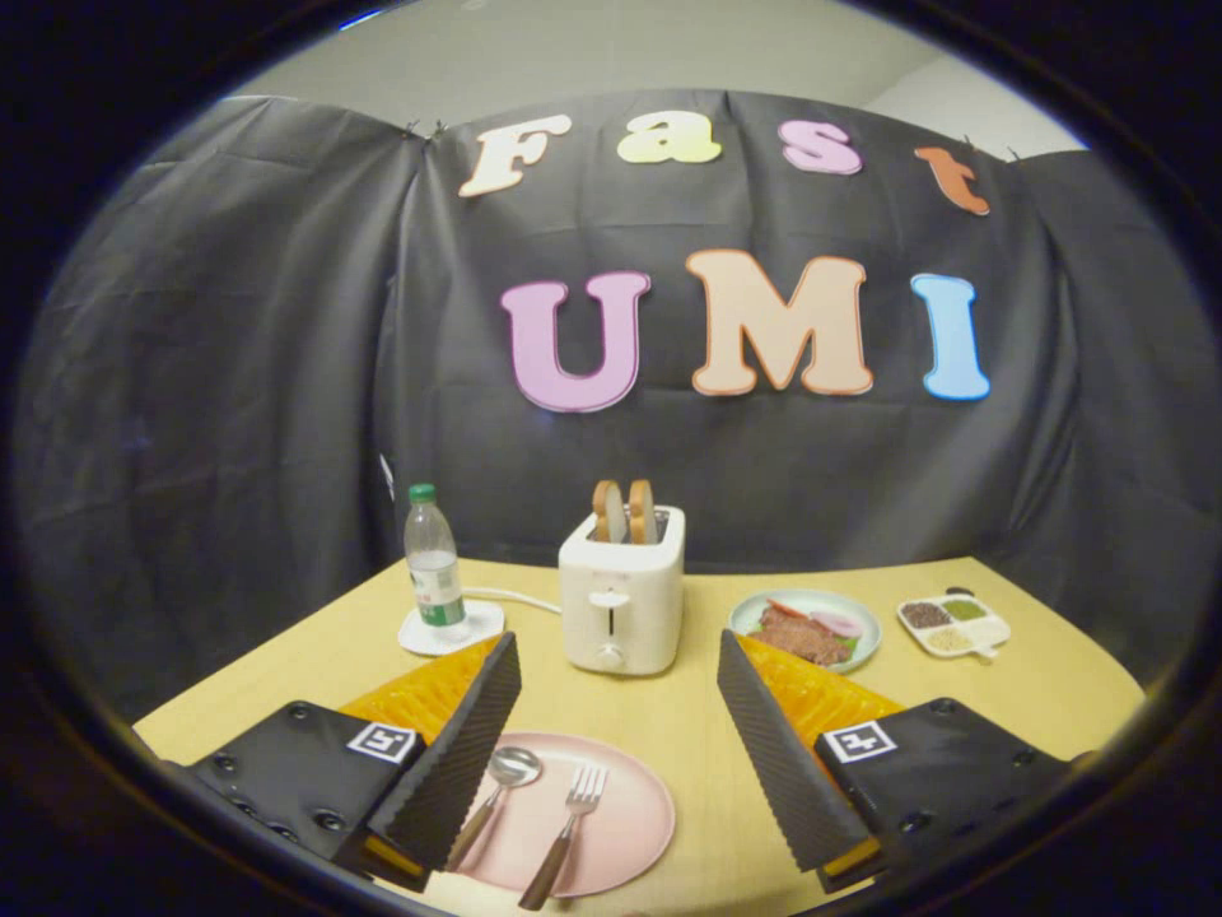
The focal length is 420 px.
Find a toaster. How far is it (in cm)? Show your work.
Location: (620, 577)
Opposite edges: (560, 590), (681, 590)
Span in the image = 681 − 560 = 121 px
Physical span ≈ 12.3 cm
Depth = focal length × physical span / span in the image = 420 × 12.3 / 121 = 42.7 cm
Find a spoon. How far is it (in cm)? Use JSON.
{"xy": [513, 762], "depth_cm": 26.1}
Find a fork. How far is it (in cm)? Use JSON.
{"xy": [592, 774], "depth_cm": 26.0}
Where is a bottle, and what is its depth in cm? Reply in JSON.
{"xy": [428, 539], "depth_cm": 43.6}
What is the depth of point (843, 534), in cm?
72.9
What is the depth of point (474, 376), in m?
0.782
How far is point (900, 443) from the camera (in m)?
0.679
